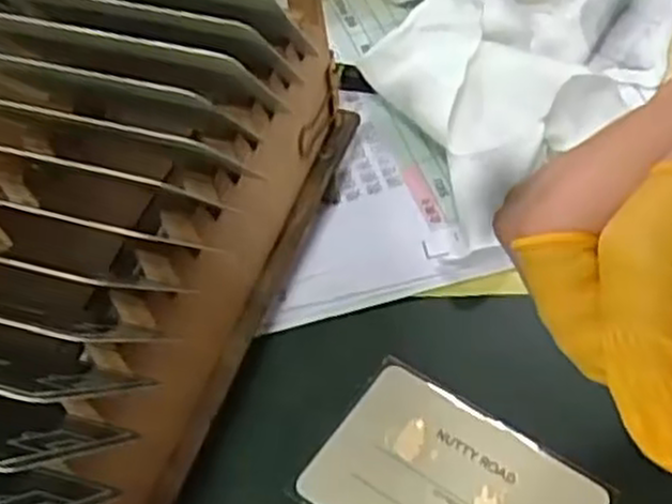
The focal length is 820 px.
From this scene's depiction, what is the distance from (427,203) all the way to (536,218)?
14.5 centimetres

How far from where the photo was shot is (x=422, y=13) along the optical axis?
1.100 feet

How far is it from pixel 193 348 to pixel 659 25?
0.255m

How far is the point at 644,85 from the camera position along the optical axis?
34.4 centimetres

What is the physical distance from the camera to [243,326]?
0.271 m

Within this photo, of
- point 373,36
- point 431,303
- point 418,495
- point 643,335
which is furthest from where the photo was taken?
point 373,36

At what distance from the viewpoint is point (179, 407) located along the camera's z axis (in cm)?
25.3

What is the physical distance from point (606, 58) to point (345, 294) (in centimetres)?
16.2

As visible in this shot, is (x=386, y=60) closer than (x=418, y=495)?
No

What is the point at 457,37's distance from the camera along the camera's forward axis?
0.325 m

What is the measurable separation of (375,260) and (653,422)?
15.7 cm

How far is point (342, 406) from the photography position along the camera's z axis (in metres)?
0.277

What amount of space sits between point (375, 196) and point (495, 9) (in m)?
0.095

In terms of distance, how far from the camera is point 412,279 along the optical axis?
0.985 ft

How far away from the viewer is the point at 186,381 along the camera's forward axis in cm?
25.6

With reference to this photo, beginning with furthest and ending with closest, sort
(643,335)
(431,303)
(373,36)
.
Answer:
(373,36), (431,303), (643,335)

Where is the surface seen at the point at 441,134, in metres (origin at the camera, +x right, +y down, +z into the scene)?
(0.041, -0.045, 0.317)

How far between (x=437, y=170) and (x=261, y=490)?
143 mm

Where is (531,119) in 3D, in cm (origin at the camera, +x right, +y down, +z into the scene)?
(7.6, -5.1, 31.4)

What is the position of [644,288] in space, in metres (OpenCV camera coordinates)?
(0.060, 0.007, 0.156)

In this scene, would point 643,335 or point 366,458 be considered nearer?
point 643,335

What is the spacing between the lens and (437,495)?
0.829ft
